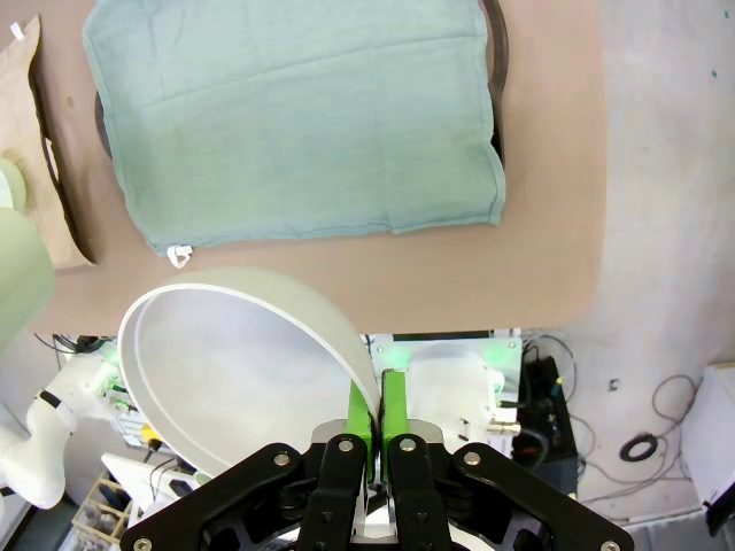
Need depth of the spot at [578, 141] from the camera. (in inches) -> 13.4 in
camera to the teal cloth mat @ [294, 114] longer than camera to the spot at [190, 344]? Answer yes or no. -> Yes
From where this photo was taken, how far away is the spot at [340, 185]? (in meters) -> 0.392 m
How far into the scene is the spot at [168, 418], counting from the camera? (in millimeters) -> 171 mm
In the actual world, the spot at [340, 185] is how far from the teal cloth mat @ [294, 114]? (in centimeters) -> 8.2 cm
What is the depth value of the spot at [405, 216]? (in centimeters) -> 39.1 cm
